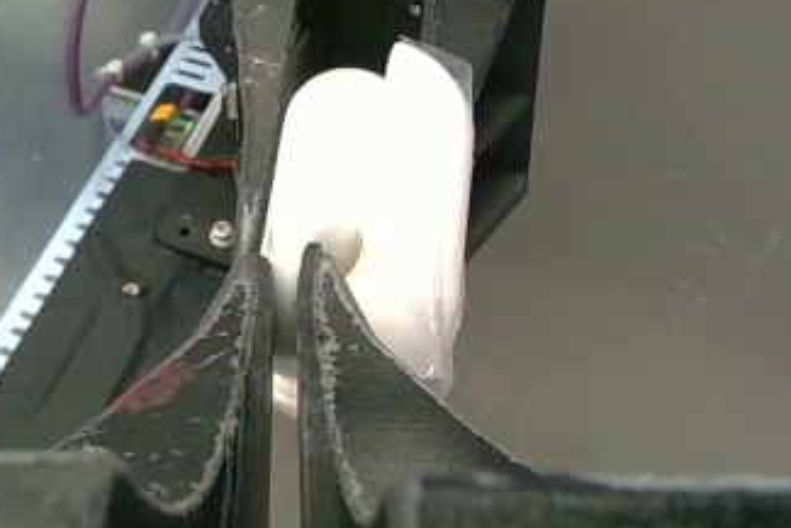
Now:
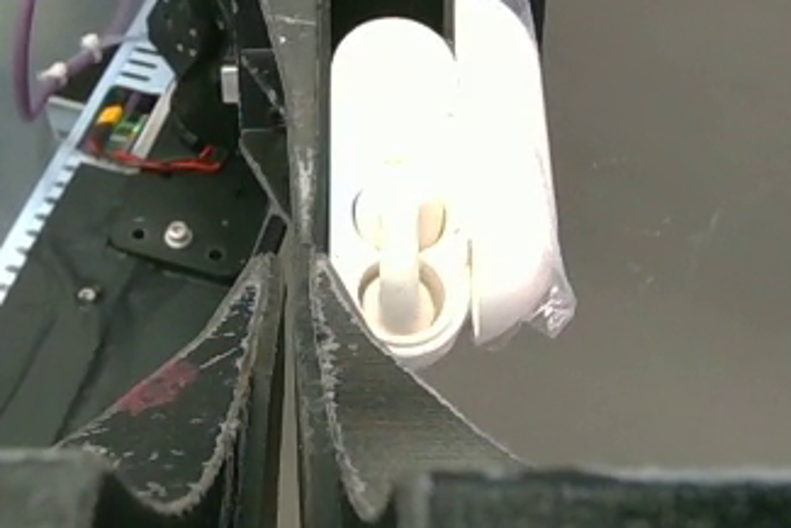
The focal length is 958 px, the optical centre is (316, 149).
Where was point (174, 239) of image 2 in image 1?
[218, 238]
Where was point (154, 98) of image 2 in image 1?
[207, 97]
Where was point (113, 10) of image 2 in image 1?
[173, 7]
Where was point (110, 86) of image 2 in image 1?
[165, 84]
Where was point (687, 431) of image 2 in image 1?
[732, 457]
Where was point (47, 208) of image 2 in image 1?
[98, 202]
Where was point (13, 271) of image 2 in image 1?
[61, 263]
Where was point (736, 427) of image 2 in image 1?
[784, 454]
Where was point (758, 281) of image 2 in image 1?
out of view
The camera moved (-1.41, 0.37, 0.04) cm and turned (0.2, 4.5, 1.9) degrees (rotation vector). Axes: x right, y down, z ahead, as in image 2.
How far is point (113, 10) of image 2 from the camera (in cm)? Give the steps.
In image 1: (173, 7)
Lens distortion: small
Without the rotation = (173, 7) rotated by (-0.2, -4.5, -1.9) degrees = (90, 14)
Disparity in x = 90 − 113 = -23 px
Pixels from centre = 90 − 316 = -226 px
Depth = (focal length × move right − pixels from centre × move ahead) / disparity = (958 × (-1.41) − (-226) × 0.04) / (-23) = (-1350.78 − (-9.04)) / (-23) = -1341.74 / (-23) = 58.3 cm
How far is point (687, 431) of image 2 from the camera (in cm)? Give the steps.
In image 1: (732, 457)
Lens distortion: small
Without the rotation = (732, 457) rotated by (-0.2, -4.5, -1.9) degrees = (655, 439)
Disparity in x = 655 − 687 = -32 px
Pixels from centre = 655 − 316 = 339 px
Depth = (focal length × move right − pixels from centre × move ahead) / disparity = (958 × (-1.41) − 339 × 0.04) / (-32) = (-1350.78 − 13.56) / (-32) = -1364.34 / (-32) = 42.6 cm
